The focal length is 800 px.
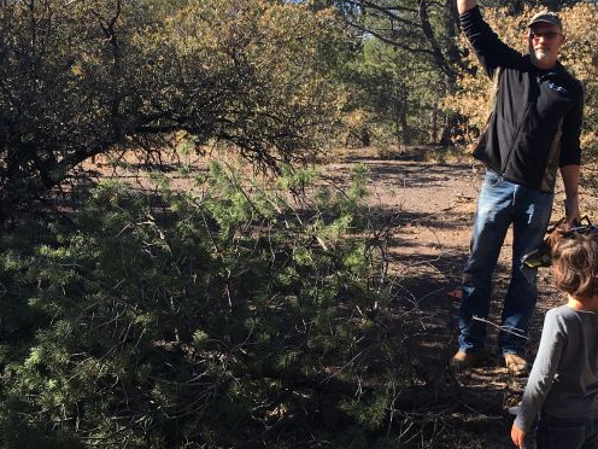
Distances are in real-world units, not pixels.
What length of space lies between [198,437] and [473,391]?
5.07 feet

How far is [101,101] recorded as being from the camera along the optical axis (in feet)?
22.1

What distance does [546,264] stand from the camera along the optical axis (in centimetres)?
332

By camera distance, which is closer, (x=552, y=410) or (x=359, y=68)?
(x=552, y=410)

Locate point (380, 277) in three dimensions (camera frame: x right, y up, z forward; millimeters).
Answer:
(447, -288, 4336)

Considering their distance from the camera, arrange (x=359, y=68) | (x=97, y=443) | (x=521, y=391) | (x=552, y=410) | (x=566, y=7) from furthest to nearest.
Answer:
(x=359, y=68), (x=566, y=7), (x=521, y=391), (x=97, y=443), (x=552, y=410)

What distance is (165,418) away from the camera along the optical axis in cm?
381

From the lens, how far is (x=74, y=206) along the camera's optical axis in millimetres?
6571

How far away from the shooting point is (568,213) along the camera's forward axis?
4084 millimetres

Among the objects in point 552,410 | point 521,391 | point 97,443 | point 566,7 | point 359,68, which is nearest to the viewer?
point 552,410

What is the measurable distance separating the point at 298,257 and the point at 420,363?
88 centimetres

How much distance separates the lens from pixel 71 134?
6.63 meters

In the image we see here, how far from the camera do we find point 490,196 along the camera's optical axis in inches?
178

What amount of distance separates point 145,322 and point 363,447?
1.20 m

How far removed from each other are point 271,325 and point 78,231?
1883 millimetres

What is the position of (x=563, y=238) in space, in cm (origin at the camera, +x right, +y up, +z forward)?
(95, -5, 282)

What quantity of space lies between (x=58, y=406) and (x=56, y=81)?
336 centimetres

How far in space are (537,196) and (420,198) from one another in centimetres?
944

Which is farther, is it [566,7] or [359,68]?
[359,68]

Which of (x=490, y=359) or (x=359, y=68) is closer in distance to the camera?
(x=490, y=359)

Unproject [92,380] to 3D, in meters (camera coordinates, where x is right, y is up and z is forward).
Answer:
(-0.98, -0.74, 3.81)

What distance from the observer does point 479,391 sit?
4486mm

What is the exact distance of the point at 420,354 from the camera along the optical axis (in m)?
4.70
